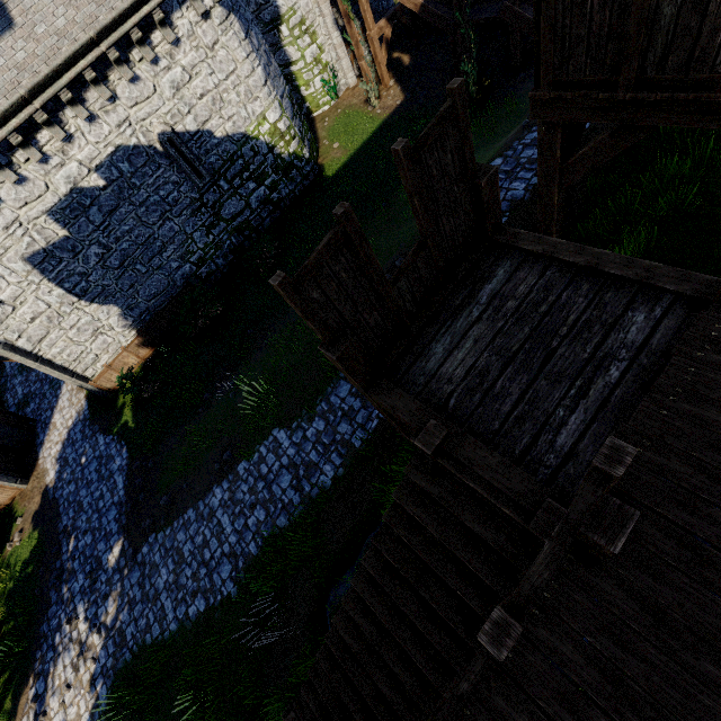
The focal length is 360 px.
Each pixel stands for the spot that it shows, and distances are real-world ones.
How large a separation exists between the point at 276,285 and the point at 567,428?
134 inches

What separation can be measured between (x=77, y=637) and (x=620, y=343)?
628 inches

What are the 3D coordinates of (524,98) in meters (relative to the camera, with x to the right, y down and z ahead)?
(6.01, -9.61, 13.23)

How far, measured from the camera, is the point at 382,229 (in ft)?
44.5

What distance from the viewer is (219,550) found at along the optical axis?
385 inches

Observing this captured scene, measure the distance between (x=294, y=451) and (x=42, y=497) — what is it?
12.7 meters

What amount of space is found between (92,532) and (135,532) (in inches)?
85.4

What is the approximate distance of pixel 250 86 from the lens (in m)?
14.7

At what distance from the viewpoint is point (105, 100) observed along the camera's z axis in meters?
11.9

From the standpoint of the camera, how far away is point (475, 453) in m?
4.09

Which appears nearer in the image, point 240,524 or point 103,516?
point 240,524

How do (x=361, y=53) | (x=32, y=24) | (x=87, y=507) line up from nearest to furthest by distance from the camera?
1. (x=32, y=24)
2. (x=87, y=507)
3. (x=361, y=53)

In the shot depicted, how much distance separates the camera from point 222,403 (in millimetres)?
12445

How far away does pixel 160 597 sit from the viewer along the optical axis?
1024cm

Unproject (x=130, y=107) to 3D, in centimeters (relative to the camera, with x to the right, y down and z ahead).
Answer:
(-799, -877, 1250)

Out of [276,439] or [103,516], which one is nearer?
[276,439]

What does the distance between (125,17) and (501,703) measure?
17.9 m

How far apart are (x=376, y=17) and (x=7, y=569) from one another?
31600 mm

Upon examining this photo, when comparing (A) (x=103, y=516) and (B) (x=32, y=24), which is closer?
(B) (x=32, y=24)

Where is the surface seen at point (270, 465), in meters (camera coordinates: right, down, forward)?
(-2.46, 2.89, 9.90)

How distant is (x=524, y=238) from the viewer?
527 cm

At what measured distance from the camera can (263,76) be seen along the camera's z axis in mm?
14961

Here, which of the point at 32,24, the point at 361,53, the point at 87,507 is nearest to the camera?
the point at 32,24
